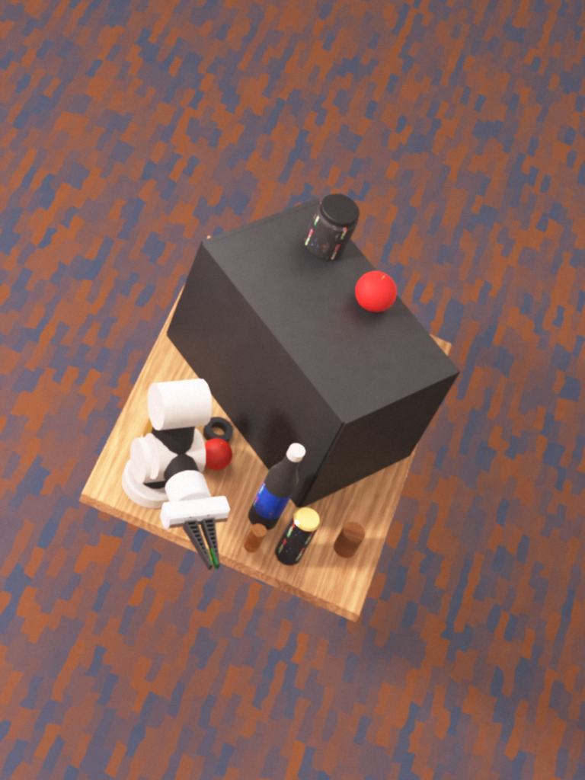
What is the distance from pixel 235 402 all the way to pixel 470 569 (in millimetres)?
1166

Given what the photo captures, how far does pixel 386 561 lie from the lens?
178.73 inches

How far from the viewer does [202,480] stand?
11.094 feet

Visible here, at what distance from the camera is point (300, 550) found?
3488 mm

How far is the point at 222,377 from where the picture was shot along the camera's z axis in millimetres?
3674

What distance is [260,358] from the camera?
3544 mm

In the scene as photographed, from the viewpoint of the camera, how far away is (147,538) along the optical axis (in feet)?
14.361

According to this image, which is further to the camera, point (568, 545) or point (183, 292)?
point (568, 545)

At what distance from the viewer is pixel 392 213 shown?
527.7 cm

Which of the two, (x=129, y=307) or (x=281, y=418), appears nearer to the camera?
(x=281, y=418)

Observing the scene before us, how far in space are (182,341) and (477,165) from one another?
200.6 centimetres

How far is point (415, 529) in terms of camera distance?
462.6 cm

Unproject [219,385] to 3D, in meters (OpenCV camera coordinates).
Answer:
(-0.145, -0.008, 3.692)

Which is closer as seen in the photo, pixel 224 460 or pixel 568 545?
pixel 224 460

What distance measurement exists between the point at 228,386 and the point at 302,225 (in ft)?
1.158

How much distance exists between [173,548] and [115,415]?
0.393m

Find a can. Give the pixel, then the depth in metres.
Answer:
(297, 536), 3.453 metres

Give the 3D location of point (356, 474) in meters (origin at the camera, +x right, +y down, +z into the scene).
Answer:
(0.128, 0.167, 3.667)
